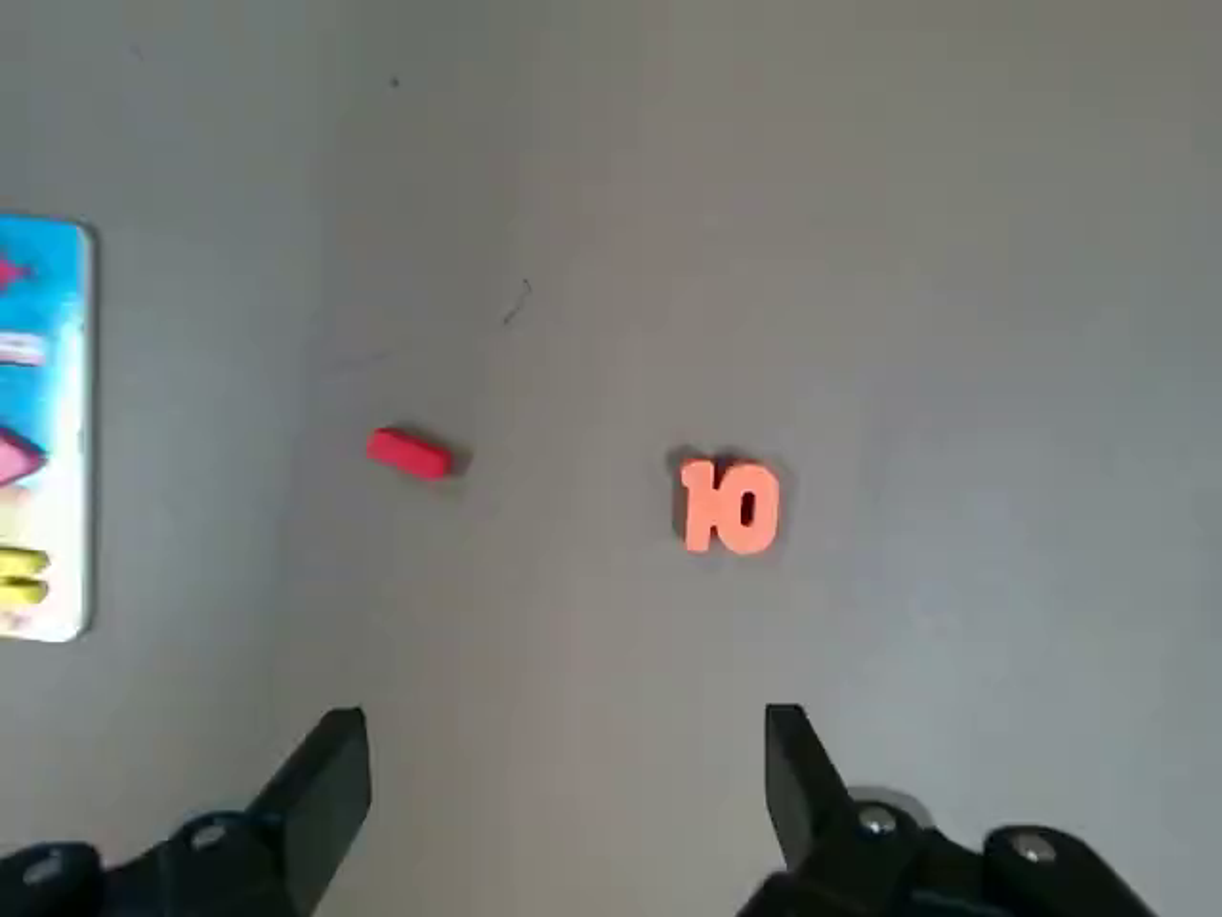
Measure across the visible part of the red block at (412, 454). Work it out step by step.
Real size ≈ 3.5 cm
Endpoints: (368, 439), (449, 468)
Apparent size = √((449 − 368)² + (468 − 439)²) = 86 px
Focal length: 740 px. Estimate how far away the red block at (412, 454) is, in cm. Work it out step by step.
Depth = focal length × real size / apparent size = 740 × 3.5 / 86 = 30.1 cm
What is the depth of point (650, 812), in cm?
32.7
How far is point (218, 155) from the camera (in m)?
0.292
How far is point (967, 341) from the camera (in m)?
0.295
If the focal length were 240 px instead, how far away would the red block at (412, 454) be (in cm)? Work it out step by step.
Depth = focal length × real size / apparent size = 240 × 3.5 / 86 = 9.8 cm
